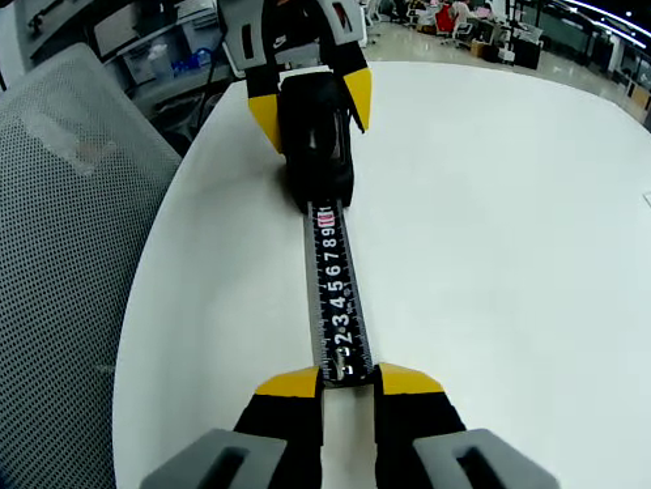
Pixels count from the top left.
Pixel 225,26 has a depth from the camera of 13.8 cm.
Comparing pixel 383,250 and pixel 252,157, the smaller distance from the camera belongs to pixel 383,250.
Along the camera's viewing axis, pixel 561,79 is 268.1 cm out.
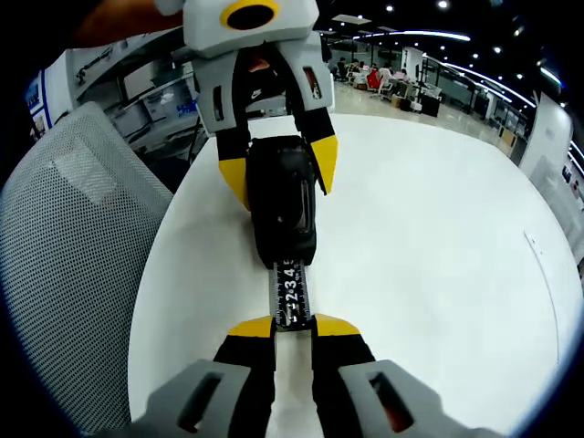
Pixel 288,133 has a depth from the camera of 34.4 cm.
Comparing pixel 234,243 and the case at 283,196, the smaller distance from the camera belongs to the case at 283,196.
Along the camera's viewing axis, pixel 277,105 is 80.5 cm out.
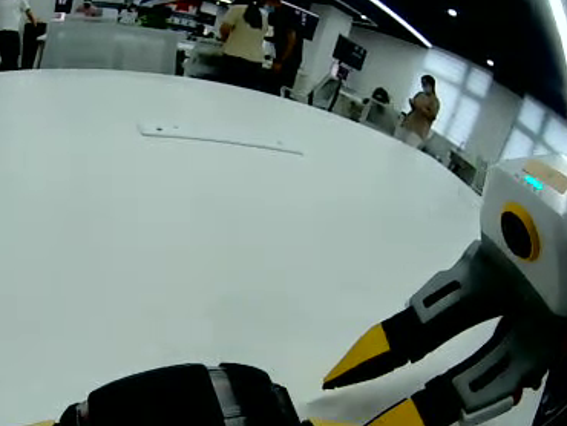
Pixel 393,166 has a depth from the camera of 81.2 cm.
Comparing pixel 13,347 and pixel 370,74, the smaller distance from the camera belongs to pixel 13,347.
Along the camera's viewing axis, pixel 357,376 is 17.7 cm out.
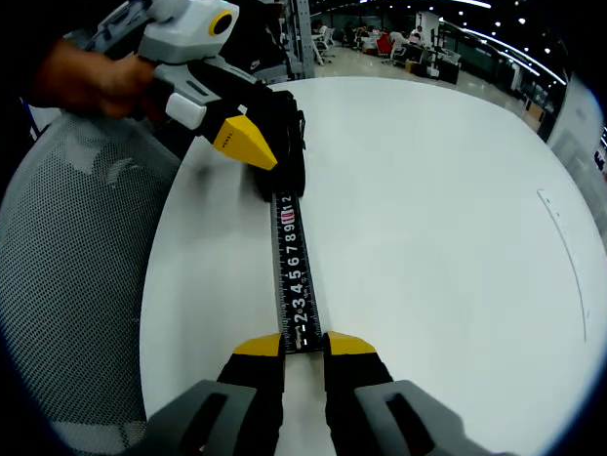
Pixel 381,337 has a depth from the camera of 11.8 cm.
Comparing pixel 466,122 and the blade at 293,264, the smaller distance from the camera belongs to the blade at 293,264.
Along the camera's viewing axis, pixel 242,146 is 13.2 cm out.
